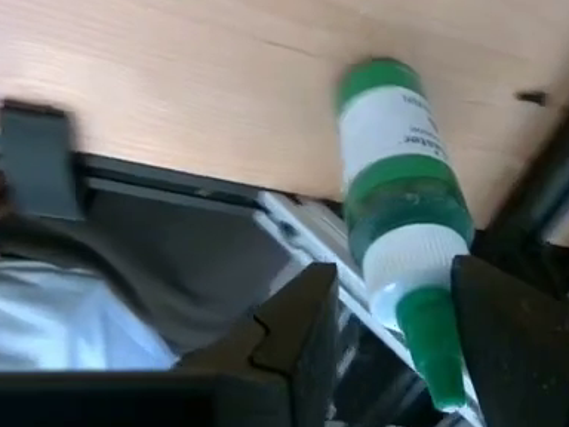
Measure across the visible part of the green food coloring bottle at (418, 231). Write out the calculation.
Real span ≈ 3.3 cm
Endpoints: (353, 254), (470, 214)
Apparent span = √((470 - 353)² + (254 - 214)²) = 124 px
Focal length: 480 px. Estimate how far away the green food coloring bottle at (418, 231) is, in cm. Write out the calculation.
Depth = focal length × real span / apparent span = 480 × 3.3 / 124 = 12.8 cm
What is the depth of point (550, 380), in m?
0.065
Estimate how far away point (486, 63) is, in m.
0.168
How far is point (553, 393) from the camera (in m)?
0.064
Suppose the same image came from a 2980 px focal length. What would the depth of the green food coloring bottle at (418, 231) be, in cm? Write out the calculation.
Depth = focal length × real span / apparent span = 2980 × 3.3 / 124 = 79.3 cm
